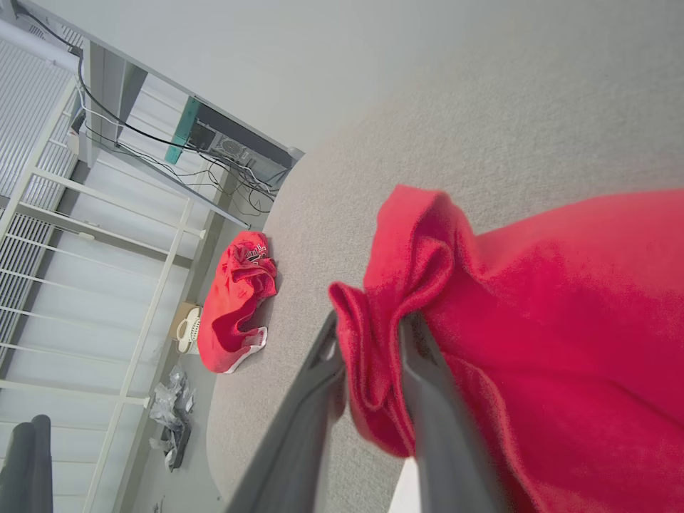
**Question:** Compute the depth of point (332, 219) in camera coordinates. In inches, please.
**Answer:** 13.0 inches.

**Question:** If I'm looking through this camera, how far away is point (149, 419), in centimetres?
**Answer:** 211.2 centimetres.

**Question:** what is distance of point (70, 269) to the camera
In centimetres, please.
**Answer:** 209.1 centimetres.

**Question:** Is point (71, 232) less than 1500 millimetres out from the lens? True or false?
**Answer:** False.

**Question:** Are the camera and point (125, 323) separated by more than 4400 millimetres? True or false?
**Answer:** False.

